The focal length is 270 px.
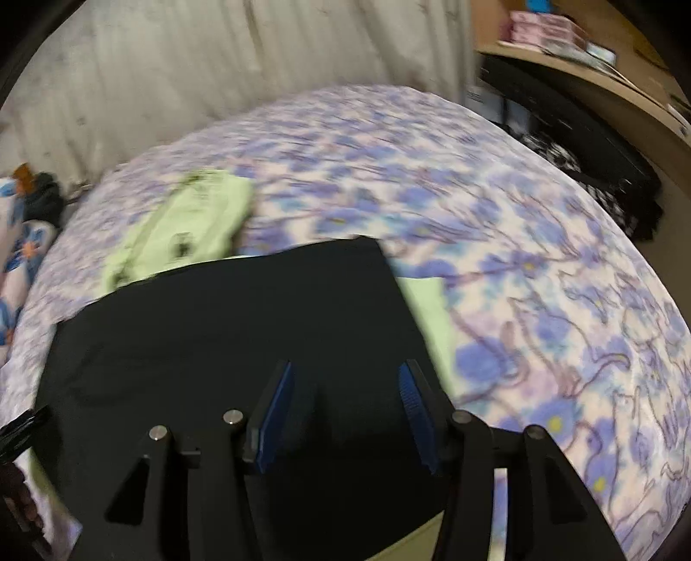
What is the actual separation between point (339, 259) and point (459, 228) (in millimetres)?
141

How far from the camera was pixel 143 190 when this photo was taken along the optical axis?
1.592ft

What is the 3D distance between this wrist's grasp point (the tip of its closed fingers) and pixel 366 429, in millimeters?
49

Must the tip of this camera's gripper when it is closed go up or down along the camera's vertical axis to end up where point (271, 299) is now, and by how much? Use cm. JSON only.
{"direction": "up", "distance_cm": 3.4}

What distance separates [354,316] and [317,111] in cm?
66.2

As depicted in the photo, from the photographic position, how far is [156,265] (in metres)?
0.271

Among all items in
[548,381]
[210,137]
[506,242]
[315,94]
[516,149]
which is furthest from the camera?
[315,94]

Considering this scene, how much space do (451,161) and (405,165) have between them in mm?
81

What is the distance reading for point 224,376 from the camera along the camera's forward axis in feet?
0.578

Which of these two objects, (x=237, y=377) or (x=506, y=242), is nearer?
(x=237, y=377)

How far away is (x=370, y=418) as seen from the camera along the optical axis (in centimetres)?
15.2

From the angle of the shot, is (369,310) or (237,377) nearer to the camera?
(237,377)

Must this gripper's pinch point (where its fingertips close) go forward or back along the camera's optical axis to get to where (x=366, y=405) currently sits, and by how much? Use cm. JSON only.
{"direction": "forward", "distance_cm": 2.9}

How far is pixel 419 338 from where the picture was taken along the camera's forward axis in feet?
0.601

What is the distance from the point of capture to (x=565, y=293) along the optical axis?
0.647ft

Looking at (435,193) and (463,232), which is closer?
(463,232)

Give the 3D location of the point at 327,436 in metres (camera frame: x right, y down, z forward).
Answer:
(-0.012, 0.085, 0.145)

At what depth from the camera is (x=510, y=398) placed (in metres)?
0.156

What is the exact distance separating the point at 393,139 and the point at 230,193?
311mm

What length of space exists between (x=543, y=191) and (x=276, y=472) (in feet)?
1.491

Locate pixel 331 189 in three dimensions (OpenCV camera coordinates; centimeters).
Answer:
(-2.1, -14.5, 33.8)

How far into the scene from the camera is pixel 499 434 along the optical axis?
64 millimetres

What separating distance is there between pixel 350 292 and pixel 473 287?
112mm

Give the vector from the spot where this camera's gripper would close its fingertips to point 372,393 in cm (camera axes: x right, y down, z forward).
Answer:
(1.6, 2.7, 3.4)

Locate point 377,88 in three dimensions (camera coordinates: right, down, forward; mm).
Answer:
(112, -759, 740)

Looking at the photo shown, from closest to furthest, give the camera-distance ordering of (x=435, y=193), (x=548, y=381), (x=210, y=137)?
(x=548, y=381) → (x=435, y=193) → (x=210, y=137)

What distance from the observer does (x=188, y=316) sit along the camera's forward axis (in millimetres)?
211
